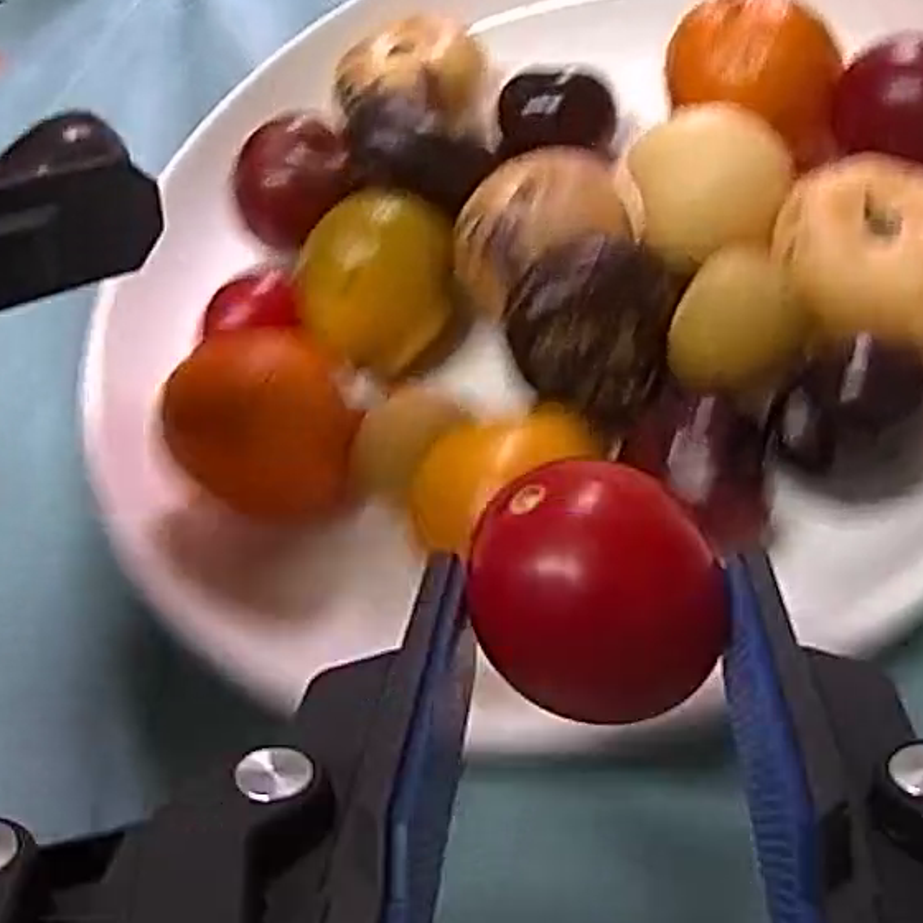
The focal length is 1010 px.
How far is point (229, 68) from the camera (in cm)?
37.6
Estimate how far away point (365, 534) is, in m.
0.219
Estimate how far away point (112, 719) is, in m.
0.208
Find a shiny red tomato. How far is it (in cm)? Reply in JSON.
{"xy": [595, 594], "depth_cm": 10.7}
